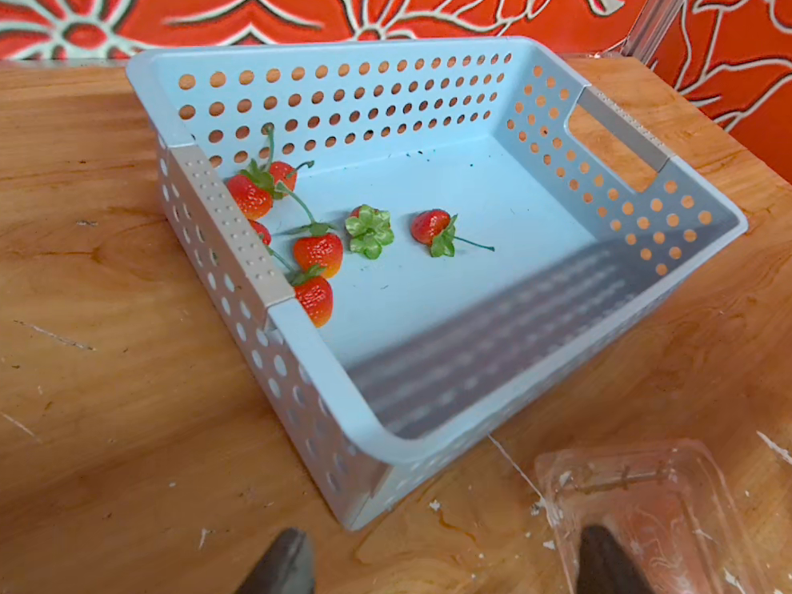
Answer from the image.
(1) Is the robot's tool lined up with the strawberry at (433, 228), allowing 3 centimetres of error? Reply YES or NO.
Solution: NO
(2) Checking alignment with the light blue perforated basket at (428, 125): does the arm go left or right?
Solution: left
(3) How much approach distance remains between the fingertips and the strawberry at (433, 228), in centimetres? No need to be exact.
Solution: 24 centimetres
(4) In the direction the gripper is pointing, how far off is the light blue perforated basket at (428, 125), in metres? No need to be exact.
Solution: 0.32 metres
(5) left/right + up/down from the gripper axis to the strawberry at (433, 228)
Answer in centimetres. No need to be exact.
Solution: left: 1 centimetre, down: 5 centimetres
